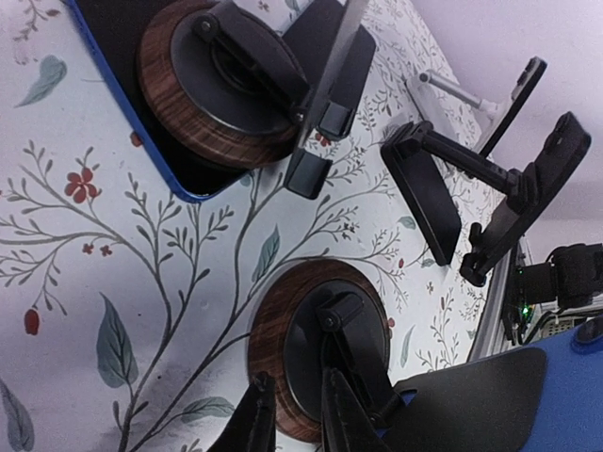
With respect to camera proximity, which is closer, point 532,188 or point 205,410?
point 205,410

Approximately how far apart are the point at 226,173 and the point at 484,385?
0.145 metres

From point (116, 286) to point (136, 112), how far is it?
6.5 cm

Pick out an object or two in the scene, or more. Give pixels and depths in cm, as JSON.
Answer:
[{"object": "phone stand", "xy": [268, 330], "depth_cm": 12.4}]

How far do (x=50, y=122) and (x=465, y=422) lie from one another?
0.651ft

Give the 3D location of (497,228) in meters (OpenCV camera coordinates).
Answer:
(0.159, 0.005, 0.223)

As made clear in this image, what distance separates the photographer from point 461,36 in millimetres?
469

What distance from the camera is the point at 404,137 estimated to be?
0.229m

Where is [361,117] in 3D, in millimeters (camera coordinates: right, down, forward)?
(46, -76, 223)

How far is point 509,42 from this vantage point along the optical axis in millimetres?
424

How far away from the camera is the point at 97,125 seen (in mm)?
103

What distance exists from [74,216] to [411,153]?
0.696 feet

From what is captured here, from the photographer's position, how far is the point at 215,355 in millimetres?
114

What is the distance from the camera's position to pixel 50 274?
0.082 metres

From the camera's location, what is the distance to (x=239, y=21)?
0.382 ft

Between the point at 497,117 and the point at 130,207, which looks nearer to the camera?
the point at 130,207

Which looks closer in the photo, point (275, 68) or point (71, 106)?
point (71, 106)

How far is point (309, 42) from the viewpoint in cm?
18.9
